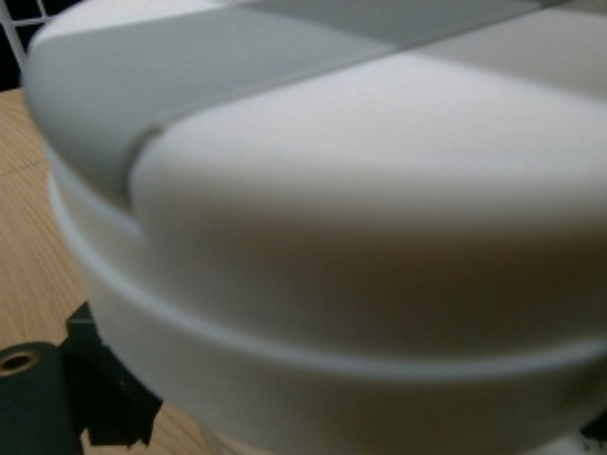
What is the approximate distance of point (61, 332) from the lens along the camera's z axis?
0.662 ft

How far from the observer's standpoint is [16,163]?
1.017 feet

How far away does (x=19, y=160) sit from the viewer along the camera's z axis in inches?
12.33

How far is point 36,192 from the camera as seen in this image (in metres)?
0.285

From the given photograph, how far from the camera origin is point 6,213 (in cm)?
26.7

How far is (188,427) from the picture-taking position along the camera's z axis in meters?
0.170

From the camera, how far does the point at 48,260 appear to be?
23.7 centimetres

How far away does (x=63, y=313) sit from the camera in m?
0.210

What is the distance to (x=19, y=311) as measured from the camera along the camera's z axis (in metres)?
0.210
